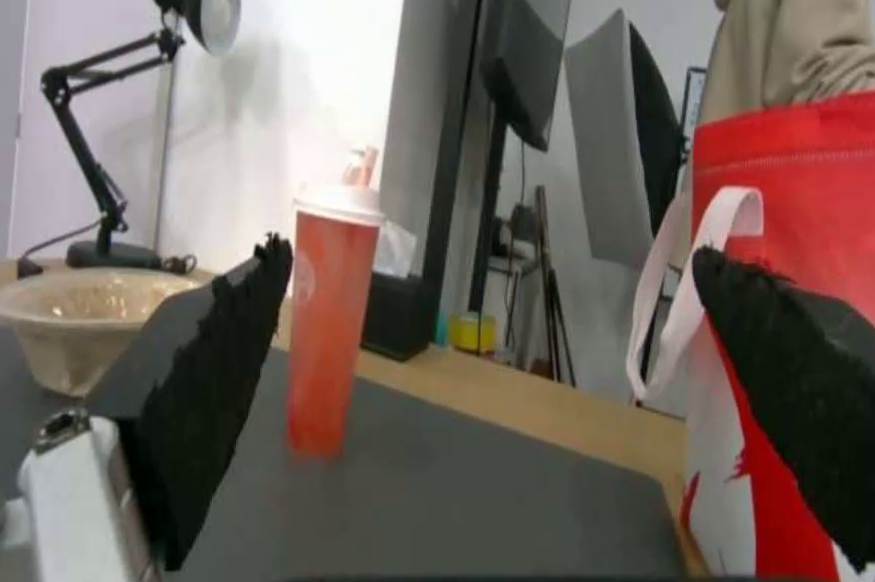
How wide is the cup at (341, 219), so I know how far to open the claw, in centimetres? Somewhere near 6.4 centimetres.
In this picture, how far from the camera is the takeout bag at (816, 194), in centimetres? Looks like 26.7 centimetres.
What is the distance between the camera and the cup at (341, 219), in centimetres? The cup at (341, 219) sits about 42.5 centimetres away.
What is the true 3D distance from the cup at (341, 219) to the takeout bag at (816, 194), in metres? My estimate is 0.338 metres.
